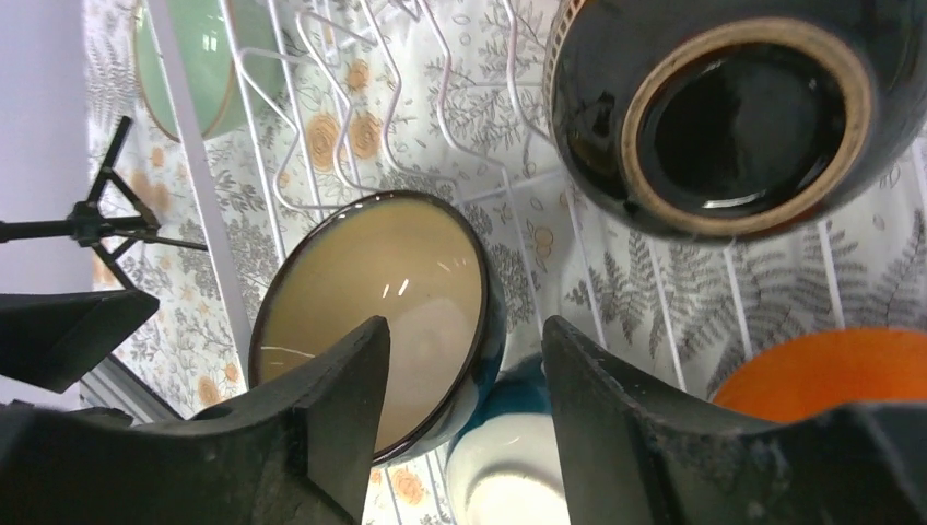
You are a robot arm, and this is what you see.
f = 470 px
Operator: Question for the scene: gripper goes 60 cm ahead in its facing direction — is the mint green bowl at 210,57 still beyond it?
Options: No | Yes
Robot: No
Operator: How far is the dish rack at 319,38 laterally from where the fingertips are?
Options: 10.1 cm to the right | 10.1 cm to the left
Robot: 10.1 cm to the left
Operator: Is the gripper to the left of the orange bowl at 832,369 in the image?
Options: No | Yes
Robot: Yes
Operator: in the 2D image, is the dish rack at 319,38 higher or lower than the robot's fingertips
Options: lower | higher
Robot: higher
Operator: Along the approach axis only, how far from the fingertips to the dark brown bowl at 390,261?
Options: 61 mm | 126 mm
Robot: 61 mm
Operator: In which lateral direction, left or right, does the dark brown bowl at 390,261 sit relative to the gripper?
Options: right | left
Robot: left
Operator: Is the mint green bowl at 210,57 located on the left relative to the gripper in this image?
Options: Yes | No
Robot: Yes
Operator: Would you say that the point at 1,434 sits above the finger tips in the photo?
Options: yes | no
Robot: no
